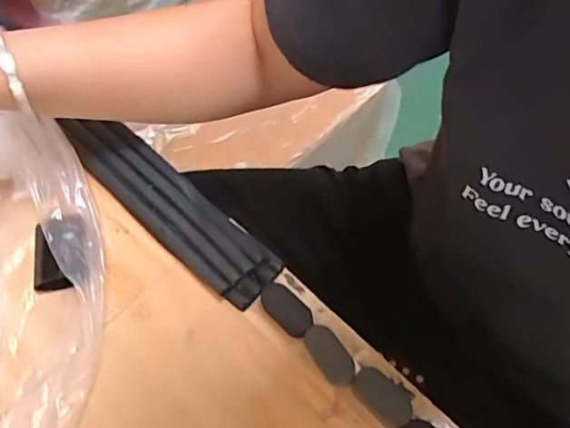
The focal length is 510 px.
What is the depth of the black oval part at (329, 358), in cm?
31.0
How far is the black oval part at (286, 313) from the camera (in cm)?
32.3
